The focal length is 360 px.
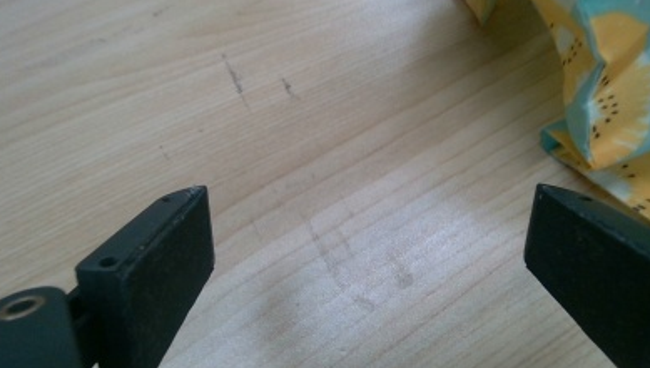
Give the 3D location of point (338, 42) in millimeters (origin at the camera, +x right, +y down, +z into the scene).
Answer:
(7, -71, 181)

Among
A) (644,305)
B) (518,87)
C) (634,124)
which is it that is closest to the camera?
(644,305)

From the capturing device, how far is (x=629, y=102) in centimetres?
11.5

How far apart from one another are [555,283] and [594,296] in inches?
0.44

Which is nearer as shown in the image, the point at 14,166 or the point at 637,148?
the point at 637,148

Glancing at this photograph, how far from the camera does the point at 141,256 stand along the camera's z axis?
64 millimetres

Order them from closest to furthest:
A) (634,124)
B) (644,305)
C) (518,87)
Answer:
1. (644,305)
2. (634,124)
3. (518,87)

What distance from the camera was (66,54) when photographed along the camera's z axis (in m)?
0.201

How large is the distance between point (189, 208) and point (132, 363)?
0.105 feet

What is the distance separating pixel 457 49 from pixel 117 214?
170mm

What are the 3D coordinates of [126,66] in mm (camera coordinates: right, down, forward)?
(-105, -62, 191)

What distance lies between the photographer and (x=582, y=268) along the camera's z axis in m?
0.075

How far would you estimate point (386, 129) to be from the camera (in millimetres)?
156

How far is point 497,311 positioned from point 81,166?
182mm

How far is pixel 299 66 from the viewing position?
0.178m

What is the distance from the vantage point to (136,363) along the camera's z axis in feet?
0.211

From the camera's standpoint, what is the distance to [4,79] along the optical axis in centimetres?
19.7

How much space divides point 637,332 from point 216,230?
0.128m

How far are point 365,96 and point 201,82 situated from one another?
8.2 cm

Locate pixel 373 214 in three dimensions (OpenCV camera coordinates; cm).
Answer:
(1.9, 1.2, 14.0)

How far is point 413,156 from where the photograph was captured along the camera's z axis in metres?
0.149

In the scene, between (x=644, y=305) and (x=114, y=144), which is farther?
(x=114, y=144)

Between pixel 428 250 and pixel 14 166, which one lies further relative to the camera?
pixel 14 166
